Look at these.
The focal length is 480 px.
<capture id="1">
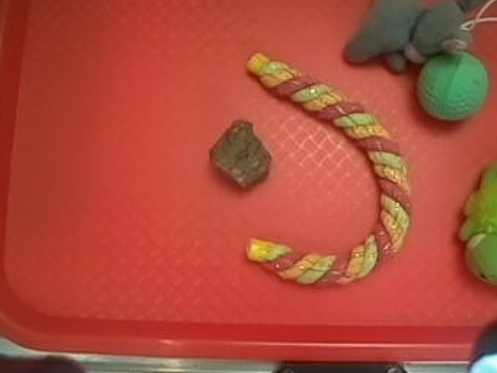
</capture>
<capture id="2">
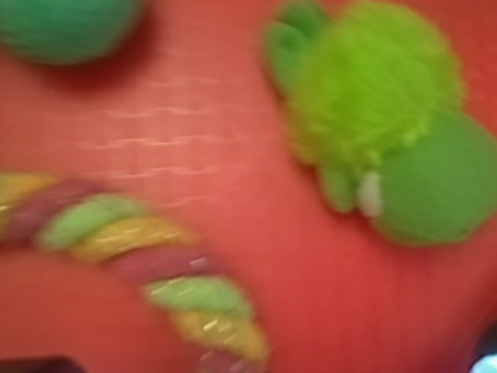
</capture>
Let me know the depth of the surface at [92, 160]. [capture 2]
13.3 cm or so.
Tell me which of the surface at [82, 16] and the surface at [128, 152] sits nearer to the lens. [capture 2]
The surface at [82, 16] is nearer.
